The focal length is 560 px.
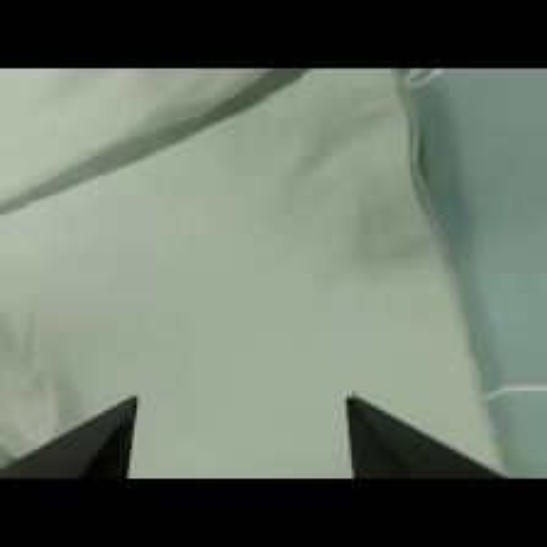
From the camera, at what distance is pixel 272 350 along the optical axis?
0.932 feet

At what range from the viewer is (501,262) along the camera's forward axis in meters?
0.202

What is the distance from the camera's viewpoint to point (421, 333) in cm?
23.0

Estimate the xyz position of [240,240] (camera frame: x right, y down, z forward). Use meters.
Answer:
(0.001, -0.031, 0.272)

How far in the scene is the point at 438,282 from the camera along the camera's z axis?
0.218 meters

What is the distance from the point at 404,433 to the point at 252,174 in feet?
0.459

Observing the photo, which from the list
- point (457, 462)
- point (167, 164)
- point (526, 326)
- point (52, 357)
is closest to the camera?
point (457, 462)

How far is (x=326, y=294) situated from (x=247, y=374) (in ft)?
0.239

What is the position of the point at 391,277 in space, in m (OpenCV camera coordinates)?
(0.063, -0.011, 0.230)

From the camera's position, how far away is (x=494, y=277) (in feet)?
0.673

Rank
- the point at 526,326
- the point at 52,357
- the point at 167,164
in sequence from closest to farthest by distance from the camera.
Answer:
the point at 526,326, the point at 167,164, the point at 52,357

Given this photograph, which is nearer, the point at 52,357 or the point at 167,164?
the point at 167,164

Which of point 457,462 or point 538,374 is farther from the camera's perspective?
point 538,374

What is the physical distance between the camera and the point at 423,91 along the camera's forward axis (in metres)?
0.198

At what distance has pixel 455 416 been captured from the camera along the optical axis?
0.766 ft

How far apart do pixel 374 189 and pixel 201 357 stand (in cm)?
14.5

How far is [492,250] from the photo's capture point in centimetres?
20.2

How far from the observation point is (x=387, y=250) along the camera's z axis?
0.744ft

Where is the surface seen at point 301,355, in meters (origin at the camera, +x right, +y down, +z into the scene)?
(0.031, 0.025, 0.273)

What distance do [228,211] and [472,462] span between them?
6.56 inches

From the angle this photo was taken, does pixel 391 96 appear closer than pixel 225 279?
Yes

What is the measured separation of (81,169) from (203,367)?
5.34 inches

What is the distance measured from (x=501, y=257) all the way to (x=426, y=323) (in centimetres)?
4.0
